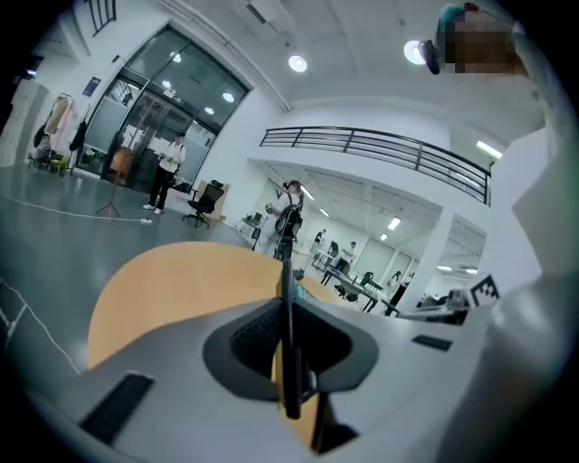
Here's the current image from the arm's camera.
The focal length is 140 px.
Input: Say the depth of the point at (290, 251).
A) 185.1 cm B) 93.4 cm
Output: A
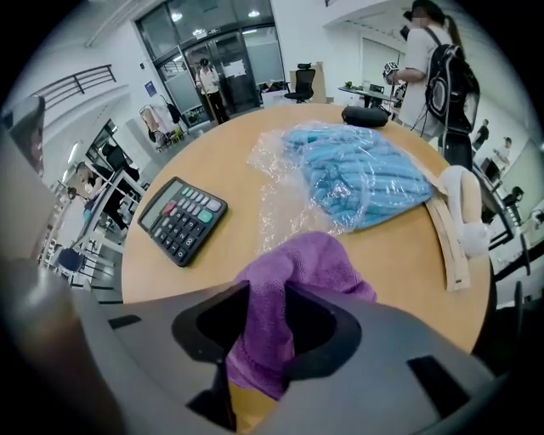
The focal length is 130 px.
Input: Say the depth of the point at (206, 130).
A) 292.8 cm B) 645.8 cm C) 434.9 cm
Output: A
